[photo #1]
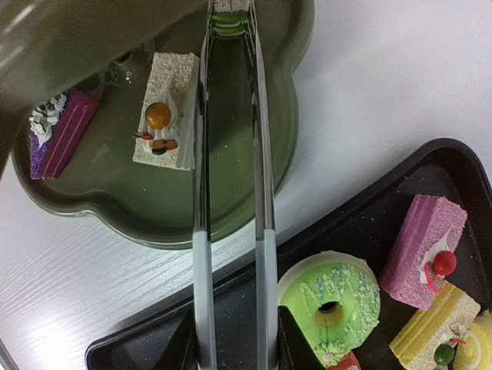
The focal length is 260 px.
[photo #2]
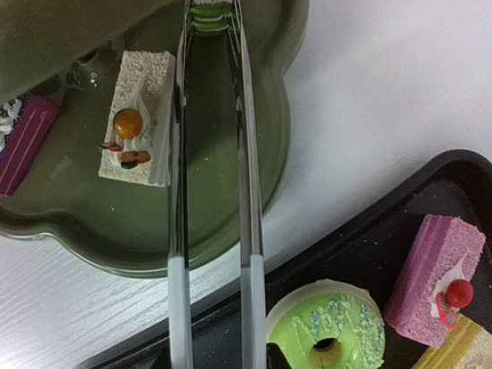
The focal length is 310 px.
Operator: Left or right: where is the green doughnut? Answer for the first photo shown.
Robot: Right.
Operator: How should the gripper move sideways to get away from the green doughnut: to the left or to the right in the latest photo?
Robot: Left.
